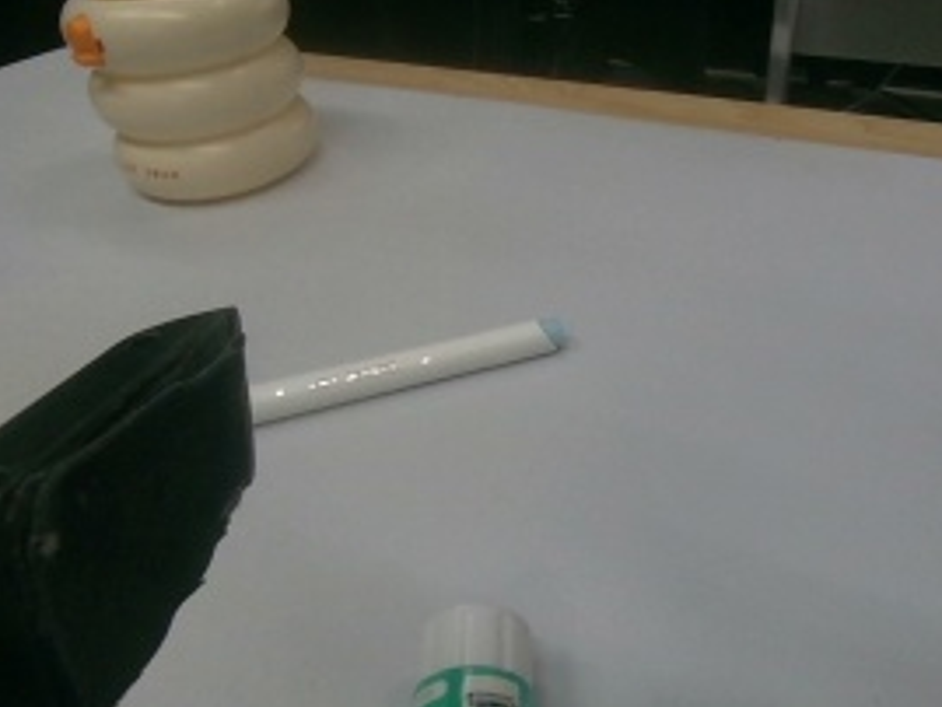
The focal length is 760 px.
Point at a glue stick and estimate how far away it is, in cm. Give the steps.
Location: (478, 666)
Opposite edges: (421, 661), (534, 661)
Apparent size = 534 - 421 = 113 px
Physical size ≈ 2.3 cm
Distance = focal length * physical size / apparent size = 760 * 2.3 / 113 = 15.5 cm
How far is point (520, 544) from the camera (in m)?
0.204
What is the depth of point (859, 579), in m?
0.189
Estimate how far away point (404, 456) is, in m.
0.233
